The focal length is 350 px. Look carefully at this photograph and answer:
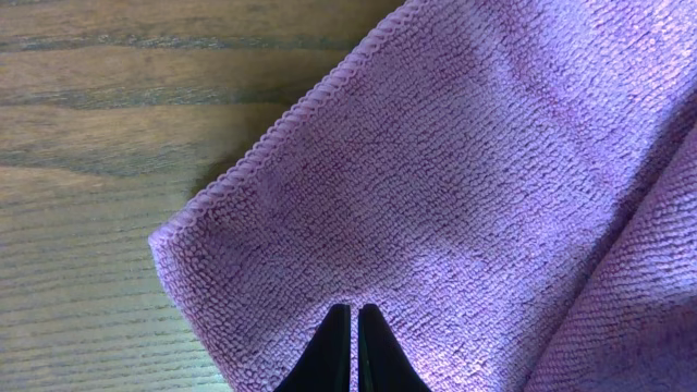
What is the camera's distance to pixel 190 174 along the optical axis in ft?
0.343

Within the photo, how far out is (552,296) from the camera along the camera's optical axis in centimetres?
10.8

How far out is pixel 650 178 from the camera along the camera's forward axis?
0.101m

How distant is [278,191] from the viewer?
3.72 inches

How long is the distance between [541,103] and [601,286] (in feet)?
0.190

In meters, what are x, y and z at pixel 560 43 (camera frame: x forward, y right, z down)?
(0.094, 0.056, -0.041)

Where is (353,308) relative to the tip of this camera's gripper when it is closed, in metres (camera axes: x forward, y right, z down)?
(0.008, 0.002, -0.001)

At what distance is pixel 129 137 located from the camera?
0.102m

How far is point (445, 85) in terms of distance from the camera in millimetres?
95

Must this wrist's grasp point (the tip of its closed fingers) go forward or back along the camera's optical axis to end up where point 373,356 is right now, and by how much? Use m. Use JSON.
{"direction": "back", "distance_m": 0.030}

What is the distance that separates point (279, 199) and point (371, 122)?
32 millimetres

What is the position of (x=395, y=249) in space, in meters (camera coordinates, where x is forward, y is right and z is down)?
(0.103, 0.013, 0.015)

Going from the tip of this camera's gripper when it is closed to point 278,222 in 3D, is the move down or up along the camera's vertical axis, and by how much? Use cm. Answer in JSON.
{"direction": "up", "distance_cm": 2.7}

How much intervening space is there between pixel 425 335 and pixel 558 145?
0.222ft

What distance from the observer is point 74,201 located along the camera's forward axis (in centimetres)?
10.5

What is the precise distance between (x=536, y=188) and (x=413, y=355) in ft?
0.203

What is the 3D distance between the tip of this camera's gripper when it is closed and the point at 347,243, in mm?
21

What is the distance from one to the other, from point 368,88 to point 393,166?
0.022 metres

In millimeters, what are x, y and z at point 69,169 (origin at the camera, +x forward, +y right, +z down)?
(103, -83, -8)

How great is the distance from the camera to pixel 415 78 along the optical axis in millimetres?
93

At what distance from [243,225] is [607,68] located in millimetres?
108

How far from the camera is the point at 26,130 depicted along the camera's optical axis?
0.331 ft
